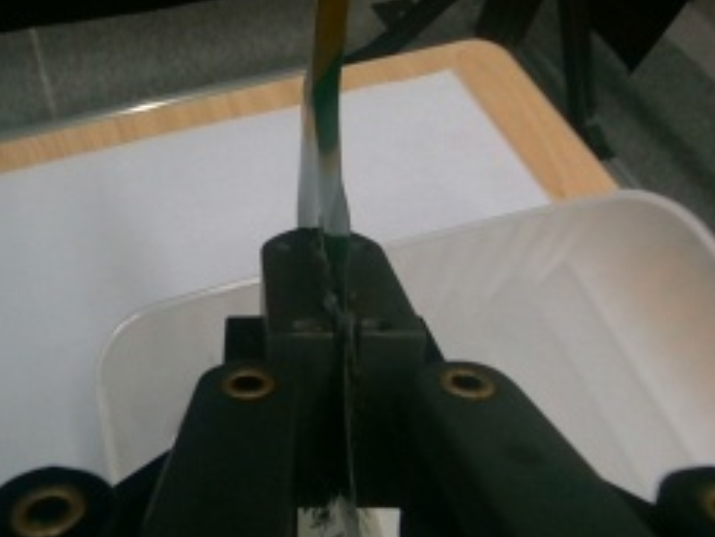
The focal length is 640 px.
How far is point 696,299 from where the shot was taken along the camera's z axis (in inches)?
10.57

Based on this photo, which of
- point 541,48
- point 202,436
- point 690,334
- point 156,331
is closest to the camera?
point 202,436

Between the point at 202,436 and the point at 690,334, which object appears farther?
the point at 690,334

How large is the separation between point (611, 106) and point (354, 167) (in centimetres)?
122.8

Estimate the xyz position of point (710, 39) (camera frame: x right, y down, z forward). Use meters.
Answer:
(0.821, -0.542, 1.609)

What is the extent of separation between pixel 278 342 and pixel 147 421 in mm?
186

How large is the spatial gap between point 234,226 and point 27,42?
1.109 metres

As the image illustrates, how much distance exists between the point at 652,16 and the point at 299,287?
4.130 feet

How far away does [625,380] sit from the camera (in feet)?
0.888

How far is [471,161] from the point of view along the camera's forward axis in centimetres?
39.3

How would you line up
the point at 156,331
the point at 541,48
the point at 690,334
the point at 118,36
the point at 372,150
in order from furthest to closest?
1. the point at 541,48
2. the point at 118,36
3. the point at 372,150
4. the point at 690,334
5. the point at 156,331

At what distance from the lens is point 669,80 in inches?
59.57

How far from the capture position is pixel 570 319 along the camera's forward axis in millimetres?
282

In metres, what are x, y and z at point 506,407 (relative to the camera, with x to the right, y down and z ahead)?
(0.015, 0.015, 0.071)

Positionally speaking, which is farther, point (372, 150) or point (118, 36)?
point (118, 36)

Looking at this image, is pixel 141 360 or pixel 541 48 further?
pixel 541 48

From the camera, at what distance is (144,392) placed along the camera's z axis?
231 mm

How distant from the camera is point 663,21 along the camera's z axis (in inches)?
45.02

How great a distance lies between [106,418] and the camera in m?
0.191

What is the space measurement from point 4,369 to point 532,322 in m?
0.236

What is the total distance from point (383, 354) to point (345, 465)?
0.016 meters

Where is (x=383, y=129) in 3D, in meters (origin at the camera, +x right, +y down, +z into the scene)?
(0.015, -0.085, 0.394)

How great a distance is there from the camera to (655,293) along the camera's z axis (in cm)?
28.2
